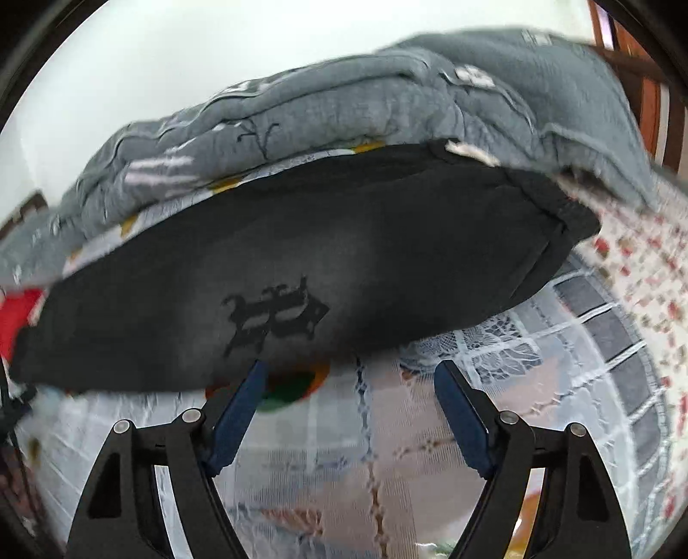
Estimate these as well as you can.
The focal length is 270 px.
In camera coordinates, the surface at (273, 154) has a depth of 35.7 centimetres.
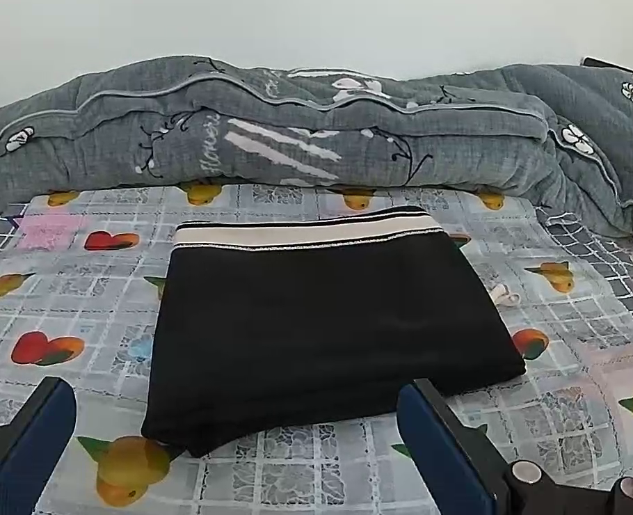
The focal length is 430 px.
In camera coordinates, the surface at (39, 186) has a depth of 62.5 centimetres.
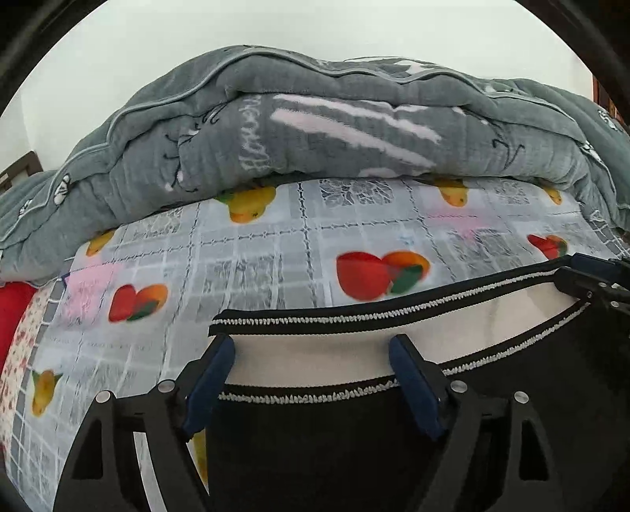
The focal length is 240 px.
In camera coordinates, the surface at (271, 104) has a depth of 20.4 centimetres.
